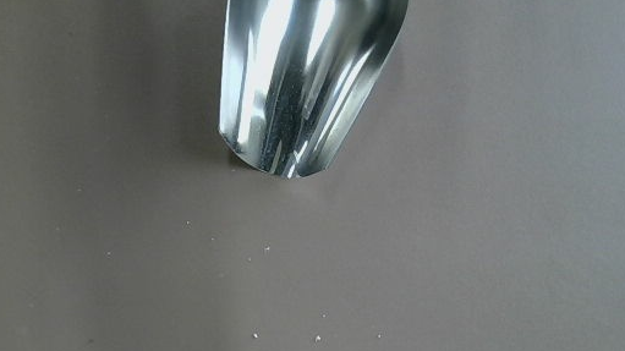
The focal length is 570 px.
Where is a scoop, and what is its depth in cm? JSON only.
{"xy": [311, 29], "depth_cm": 31.9}
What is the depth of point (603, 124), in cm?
33.6
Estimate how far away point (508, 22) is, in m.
0.336
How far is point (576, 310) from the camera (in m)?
0.344
